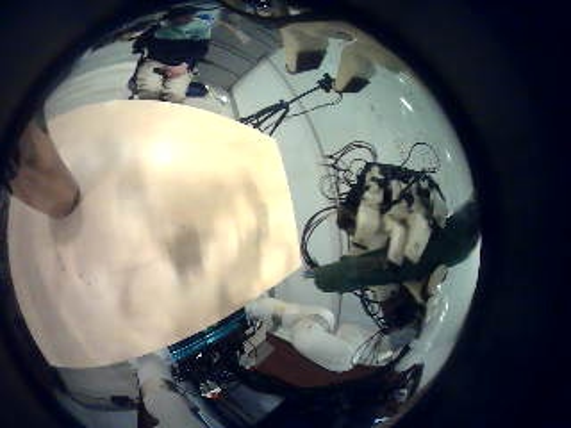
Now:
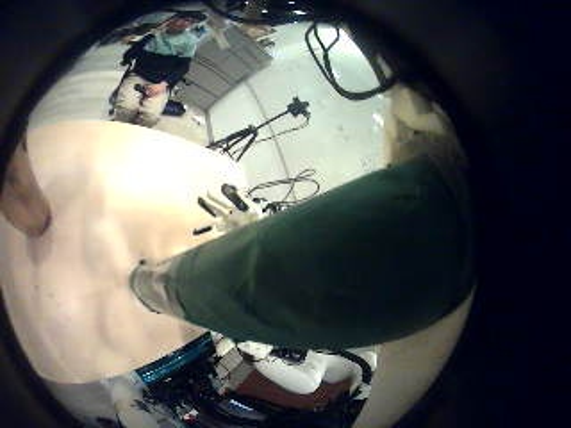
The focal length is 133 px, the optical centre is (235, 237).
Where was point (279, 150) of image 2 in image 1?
[313, 125]
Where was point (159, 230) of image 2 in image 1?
[199, 203]
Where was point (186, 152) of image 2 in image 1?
[219, 125]
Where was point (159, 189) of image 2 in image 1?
[196, 162]
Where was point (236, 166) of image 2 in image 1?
[269, 140]
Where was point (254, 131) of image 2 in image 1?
[285, 105]
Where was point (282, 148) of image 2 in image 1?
[316, 124]
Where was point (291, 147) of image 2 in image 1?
[326, 122]
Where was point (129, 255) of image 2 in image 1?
[168, 228]
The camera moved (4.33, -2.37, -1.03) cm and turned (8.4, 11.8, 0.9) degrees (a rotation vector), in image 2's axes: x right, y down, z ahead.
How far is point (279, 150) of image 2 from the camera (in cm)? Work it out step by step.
Same point in image 1: (313, 125)
Lens distortion: too large to triangulate
Depth ≈ 103.0 cm
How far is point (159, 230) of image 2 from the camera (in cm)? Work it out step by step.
Same point in image 1: (199, 203)
Lens distortion: too large to triangulate
Depth ≈ 36.6 cm
